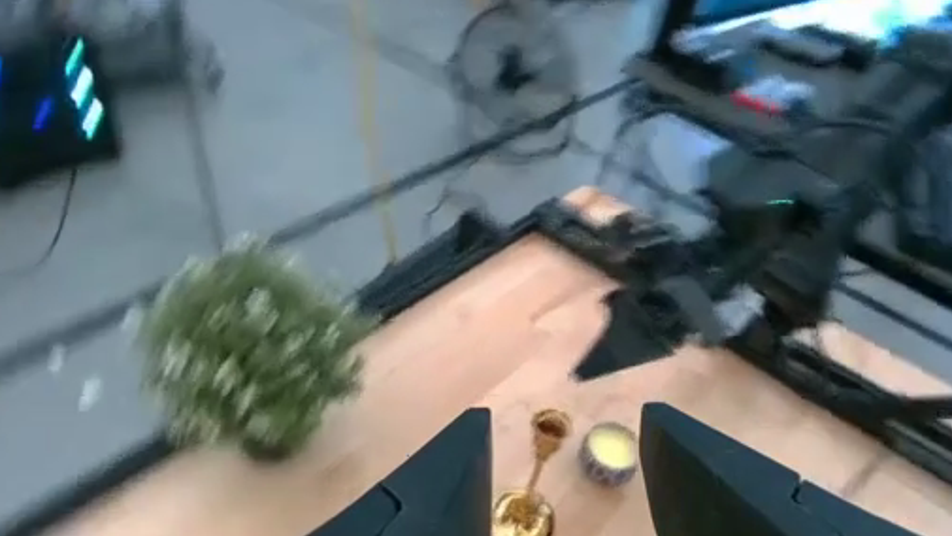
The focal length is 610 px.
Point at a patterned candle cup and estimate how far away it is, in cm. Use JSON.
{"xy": [609, 442], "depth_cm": 63.4}
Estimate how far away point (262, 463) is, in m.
0.589
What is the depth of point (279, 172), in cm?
241.8
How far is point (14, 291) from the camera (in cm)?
174.2
